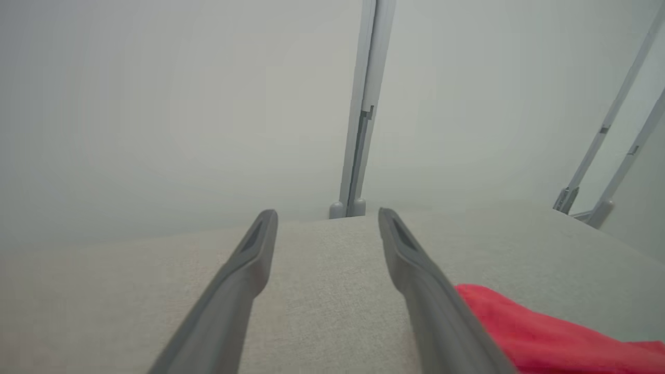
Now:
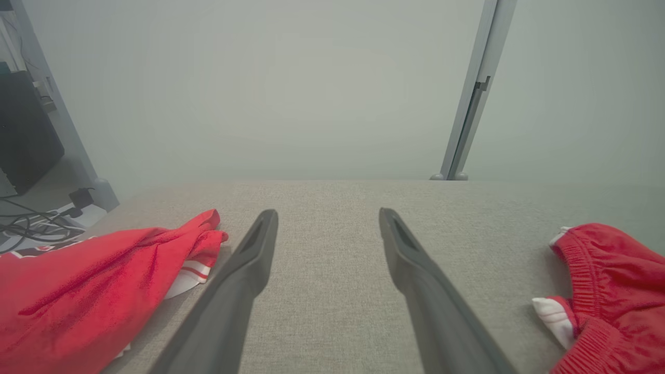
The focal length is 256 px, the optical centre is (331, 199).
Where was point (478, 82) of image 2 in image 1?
[363, 111]
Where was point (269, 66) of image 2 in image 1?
[114, 90]
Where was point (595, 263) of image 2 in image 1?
hidden
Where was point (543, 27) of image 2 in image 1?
[416, 59]
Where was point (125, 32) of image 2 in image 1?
out of view
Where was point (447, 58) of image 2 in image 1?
[329, 87]
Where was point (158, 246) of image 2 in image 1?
out of view
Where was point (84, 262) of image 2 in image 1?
out of view
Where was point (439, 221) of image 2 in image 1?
[308, 290]
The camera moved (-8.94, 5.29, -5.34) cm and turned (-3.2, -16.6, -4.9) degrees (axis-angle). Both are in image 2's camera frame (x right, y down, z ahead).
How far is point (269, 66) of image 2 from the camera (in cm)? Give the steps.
Same point in image 1: (114, 90)
Lens distortion: too large to triangulate
Estimated depth ≈ 57.2 cm
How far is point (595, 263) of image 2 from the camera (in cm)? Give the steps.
Same point in image 1: hidden, so can't triangulate
Estimated depth ≈ 20.2 cm
